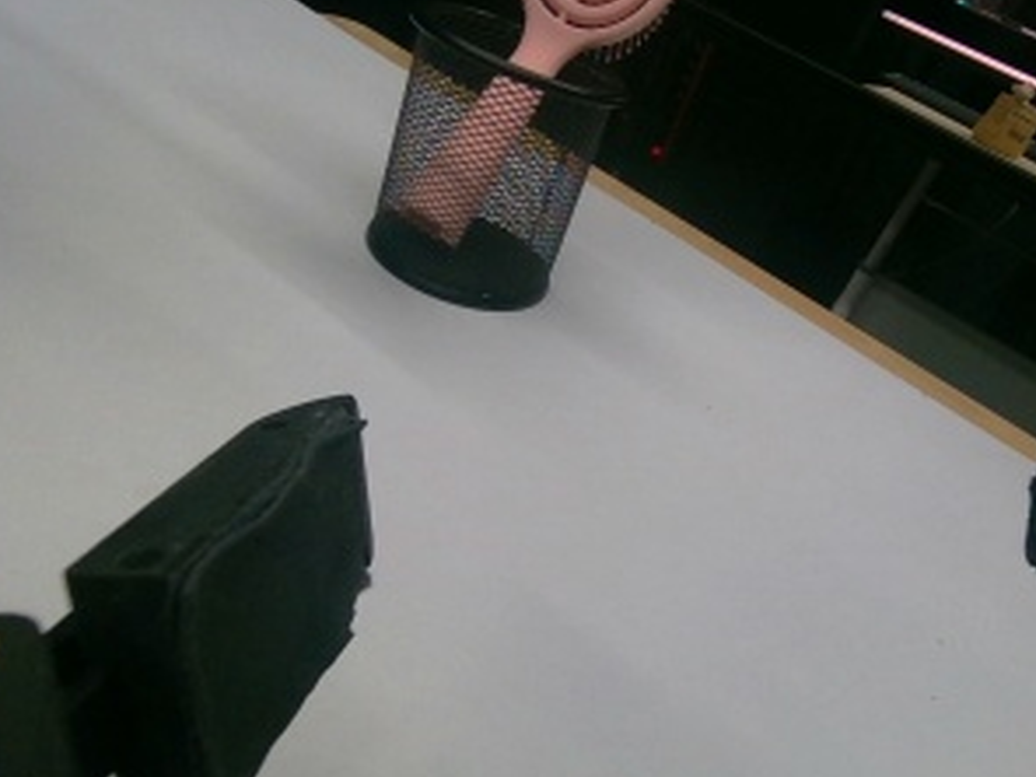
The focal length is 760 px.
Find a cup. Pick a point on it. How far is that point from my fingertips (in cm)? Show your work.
Where the fingertips would meet: at (695, 421), depth ≈ 11.2 cm
Cup: at (498, 127), depth ≈ 28.1 cm
Ahead = object depth - fingertip depth = 28.1 - 11.2 = 16.9 cm
Right of the fingertips ≈ -5.9 cm
Down from the fingertips ≈ -9.9 cm
Total distance = sqrt(ahead^2 + right^2 + down^2) = sqrt(16.9^2 + (-5.9)^2 + (-9.9)^2) = 20.5 cm
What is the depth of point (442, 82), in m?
0.280
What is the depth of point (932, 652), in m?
0.253
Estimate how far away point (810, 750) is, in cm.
20.0
